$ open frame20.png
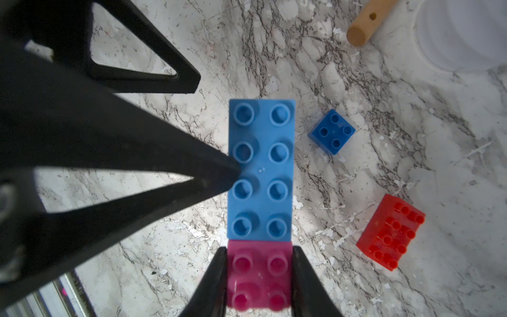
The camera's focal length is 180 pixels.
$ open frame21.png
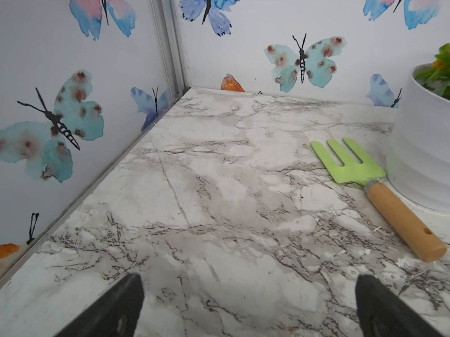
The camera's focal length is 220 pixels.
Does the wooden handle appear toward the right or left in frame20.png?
right
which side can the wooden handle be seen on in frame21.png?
right
